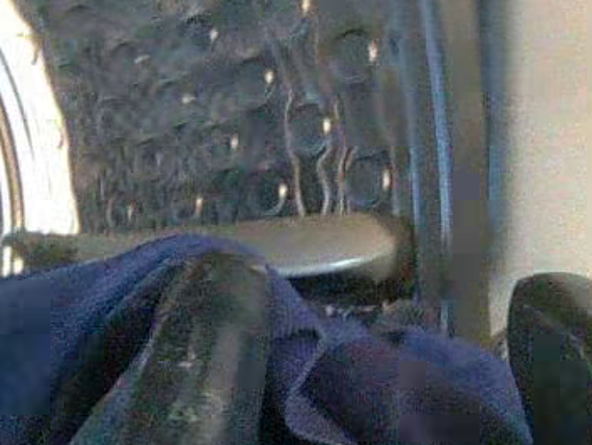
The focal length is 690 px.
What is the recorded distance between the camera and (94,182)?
50.5 centimetres

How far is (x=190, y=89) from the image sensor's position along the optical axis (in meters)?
0.405

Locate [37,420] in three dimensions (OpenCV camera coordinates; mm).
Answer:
(-32, 25, 87)

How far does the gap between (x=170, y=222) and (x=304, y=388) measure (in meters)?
0.359

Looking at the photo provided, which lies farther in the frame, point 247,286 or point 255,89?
point 255,89

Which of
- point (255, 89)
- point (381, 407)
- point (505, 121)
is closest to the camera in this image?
point (381, 407)

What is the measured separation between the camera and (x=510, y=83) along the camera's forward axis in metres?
0.230

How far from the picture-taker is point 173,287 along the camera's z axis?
8.7 centimetres

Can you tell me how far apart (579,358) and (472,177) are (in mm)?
178

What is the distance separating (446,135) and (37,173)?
375mm

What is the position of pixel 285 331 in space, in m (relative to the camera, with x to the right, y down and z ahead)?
(-0.001, 0.015, 0.095)

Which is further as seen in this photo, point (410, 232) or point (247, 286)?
point (410, 232)

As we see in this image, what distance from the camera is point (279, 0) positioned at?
322 mm

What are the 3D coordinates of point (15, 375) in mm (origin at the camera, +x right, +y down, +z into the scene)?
(-37, 20, 92)

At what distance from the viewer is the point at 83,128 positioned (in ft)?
1.646

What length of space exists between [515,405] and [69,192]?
481 millimetres

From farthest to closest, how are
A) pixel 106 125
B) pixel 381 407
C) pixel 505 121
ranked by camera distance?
1. pixel 106 125
2. pixel 505 121
3. pixel 381 407

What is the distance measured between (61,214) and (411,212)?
341 millimetres

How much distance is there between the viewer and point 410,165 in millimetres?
269

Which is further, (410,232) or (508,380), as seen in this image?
(410,232)

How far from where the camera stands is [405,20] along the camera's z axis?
0.822ft

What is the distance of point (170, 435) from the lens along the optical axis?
0.060 meters

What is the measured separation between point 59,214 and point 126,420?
495 mm
